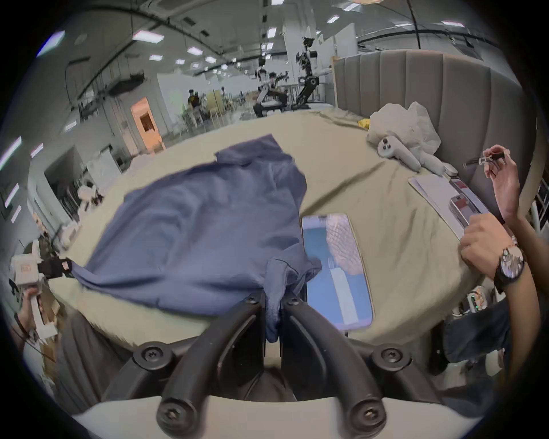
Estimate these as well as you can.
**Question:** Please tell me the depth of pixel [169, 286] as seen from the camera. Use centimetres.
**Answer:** 16.5 cm

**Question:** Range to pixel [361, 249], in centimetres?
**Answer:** 20.6 cm

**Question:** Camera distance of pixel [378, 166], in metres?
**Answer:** 0.341 m

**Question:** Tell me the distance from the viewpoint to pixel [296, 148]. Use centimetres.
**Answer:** 50.6 cm

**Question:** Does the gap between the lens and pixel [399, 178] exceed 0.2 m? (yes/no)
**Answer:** yes

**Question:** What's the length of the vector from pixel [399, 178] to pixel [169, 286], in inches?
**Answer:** 18.5 in

